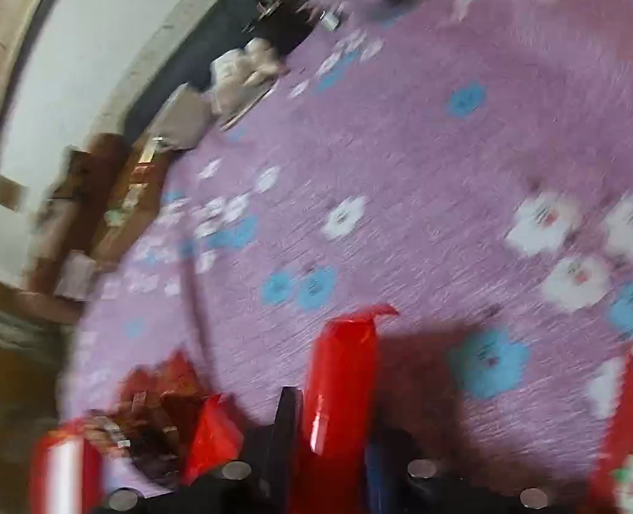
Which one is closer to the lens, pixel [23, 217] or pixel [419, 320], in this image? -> pixel [419, 320]
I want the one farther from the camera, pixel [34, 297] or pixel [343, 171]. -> pixel [34, 297]
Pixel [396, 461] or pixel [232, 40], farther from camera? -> pixel [232, 40]
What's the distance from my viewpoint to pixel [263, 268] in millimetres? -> ~217 millimeters
